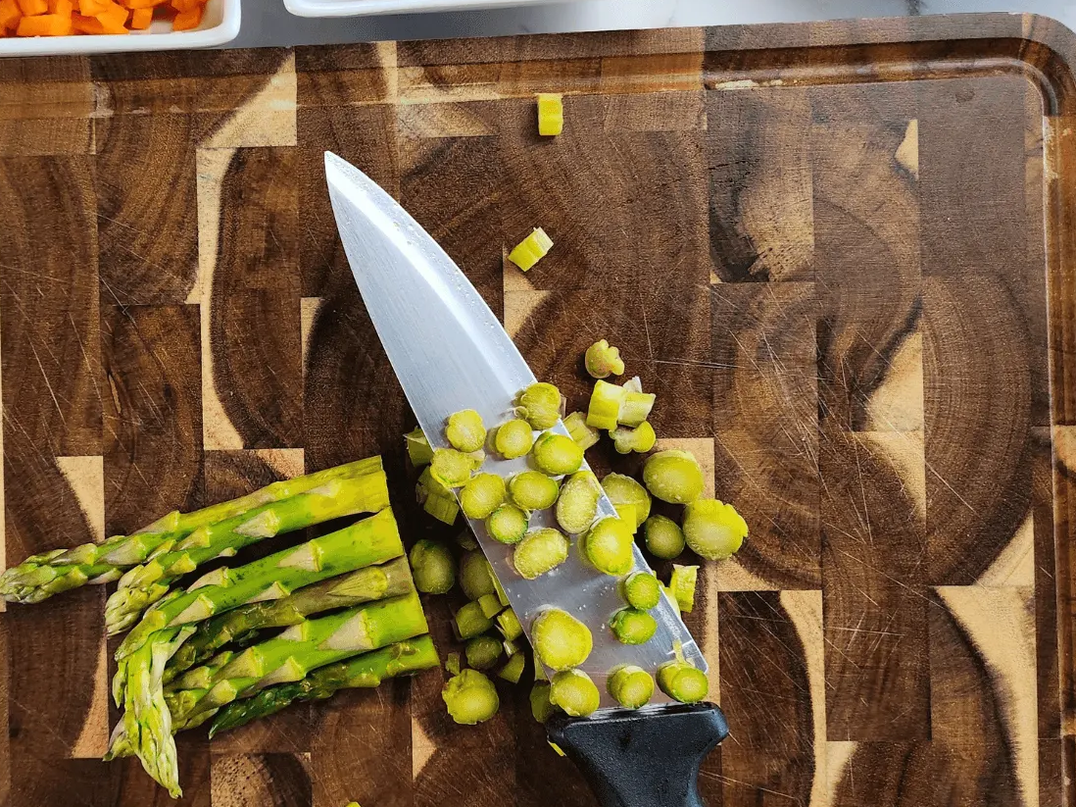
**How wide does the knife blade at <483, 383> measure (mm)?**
To fit around the knife blade at <483, 383>, the fingers should spread 29 mm.

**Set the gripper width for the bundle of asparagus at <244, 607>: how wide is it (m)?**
Side to side, the width of the bundle of asparagus at <244, 607> is about 0.05 m.

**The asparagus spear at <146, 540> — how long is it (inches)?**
Measured along its longest side, the asparagus spear at <146, 540> is about 4 in.

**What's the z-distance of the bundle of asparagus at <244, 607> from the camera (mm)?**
The bundle of asparagus at <244, 607> is at a depth of 350 mm.

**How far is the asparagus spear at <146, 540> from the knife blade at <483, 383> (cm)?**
The Euclidean distance from the asparagus spear at <146, 540> to the knife blade at <483, 383> measures 9 cm.

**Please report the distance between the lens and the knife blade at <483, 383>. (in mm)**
From the lens, the knife blade at <483, 383> is about 341 mm away.

